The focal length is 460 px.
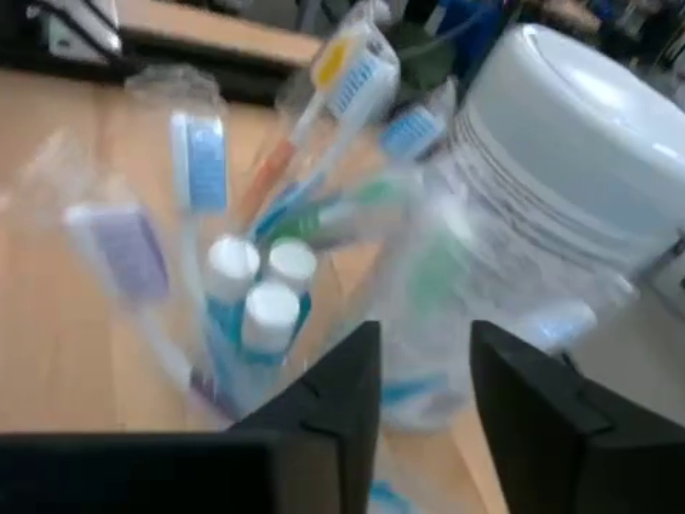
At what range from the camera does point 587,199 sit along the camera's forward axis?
0.15 metres

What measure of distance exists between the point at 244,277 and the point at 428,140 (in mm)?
95

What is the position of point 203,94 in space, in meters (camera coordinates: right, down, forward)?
(-0.128, -0.151, 0.440)

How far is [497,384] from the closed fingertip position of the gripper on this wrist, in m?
0.03

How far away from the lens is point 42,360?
0.24m

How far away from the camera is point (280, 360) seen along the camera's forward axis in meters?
0.21

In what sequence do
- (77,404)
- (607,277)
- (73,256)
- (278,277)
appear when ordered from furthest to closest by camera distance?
(73,256) > (77,404) > (278,277) > (607,277)

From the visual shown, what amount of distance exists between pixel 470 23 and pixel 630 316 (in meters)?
1.97

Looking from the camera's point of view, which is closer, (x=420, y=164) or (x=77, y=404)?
(x=420, y=164)

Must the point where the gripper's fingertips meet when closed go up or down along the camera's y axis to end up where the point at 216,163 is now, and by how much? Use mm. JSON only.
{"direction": "up", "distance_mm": 45}

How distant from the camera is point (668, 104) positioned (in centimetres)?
19.4

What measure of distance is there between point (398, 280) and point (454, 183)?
0.196 feet

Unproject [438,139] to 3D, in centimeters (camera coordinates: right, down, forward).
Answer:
(3.8, -4.7, 18.1)

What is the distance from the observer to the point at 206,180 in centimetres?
13.0

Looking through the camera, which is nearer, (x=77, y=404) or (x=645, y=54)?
(x=77, y=404)

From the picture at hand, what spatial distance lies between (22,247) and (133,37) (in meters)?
0.24

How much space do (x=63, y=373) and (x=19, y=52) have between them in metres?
0.27

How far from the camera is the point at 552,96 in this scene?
14.8cm

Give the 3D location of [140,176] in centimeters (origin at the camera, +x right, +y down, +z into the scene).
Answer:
(-14.7, -5.9, 35.0)

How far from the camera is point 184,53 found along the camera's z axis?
1.467ft

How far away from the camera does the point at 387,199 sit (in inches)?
7.15

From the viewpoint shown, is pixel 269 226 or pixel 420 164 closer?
pixel 420 164

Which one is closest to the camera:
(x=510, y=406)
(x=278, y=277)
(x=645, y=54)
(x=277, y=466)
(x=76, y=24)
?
(x=277, y=466)

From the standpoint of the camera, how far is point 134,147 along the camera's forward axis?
369 mm

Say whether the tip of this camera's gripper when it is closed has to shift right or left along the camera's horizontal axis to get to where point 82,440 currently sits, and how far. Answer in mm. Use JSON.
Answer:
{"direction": "left", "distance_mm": 40}

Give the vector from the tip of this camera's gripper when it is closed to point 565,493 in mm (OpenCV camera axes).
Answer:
(11, 13, -48)

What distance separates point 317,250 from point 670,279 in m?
2.86
